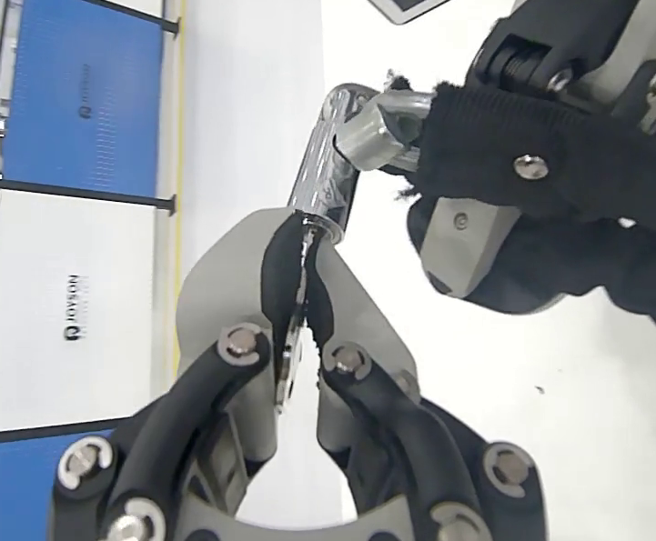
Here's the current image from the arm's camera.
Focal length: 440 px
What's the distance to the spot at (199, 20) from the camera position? 274.3 centimeters.
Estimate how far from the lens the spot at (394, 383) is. 8.9 centimeters.
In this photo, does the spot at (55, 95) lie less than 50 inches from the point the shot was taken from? No.
